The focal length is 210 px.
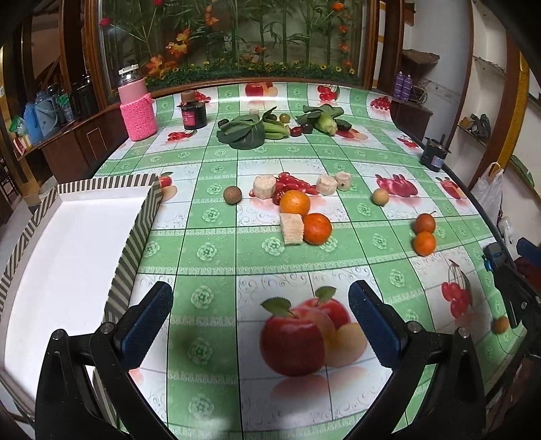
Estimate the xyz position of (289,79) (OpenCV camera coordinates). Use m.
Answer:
(0.178, -0.859, 1.039)

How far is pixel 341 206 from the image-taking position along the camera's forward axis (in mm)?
252

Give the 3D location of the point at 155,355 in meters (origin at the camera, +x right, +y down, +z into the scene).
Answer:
(-0.087, 0.110, 0.130)

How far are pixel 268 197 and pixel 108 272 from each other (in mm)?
210

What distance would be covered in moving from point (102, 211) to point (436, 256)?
45.7cm

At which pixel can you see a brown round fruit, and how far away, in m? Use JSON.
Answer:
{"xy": [232, 195], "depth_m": 0.241}

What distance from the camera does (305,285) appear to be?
18.0 centimetres

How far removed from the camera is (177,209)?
24.8 centimetres

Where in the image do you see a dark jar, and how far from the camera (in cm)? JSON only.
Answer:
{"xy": [193, 114], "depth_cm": 40.0}

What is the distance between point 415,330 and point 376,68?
1784mm

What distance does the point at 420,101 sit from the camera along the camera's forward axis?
1.048 meters

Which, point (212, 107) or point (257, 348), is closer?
point (257, 348)

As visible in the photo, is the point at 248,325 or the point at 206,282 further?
the point at 206,282

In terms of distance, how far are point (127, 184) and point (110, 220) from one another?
5.6 centimetres

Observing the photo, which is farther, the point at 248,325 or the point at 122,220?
the point at 122,220

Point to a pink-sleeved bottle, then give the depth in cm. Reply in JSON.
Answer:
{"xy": [138, 107], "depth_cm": 35.2}

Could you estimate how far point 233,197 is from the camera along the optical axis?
9.54 inches

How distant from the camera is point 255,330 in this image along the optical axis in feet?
0.496

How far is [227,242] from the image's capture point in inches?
8.45

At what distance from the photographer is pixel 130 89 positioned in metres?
0.319
